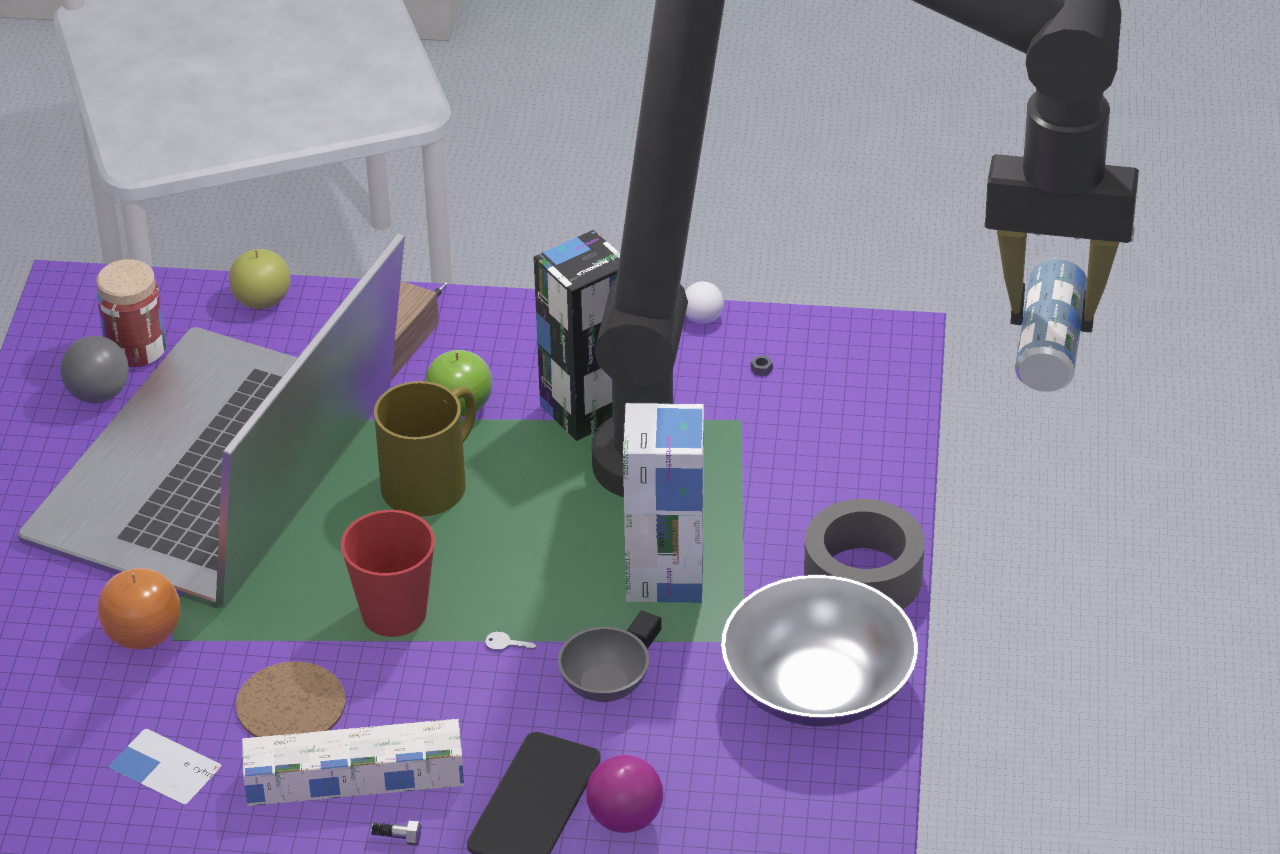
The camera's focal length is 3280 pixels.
Which of the box seen at x=573, y=331 and pixel x=191, y=22 is the camera farther from?
=> pixel x=191, y=22
Which of the nut seen at x=761, y=365 and pixel x=480, y=838 is the camera farther from?
=> the nut seen at x=761, y=365
Which of pixel x=611, y=487 and pixel x=117, y=231 is the camera farther from?
=> pixel x=117, y=231
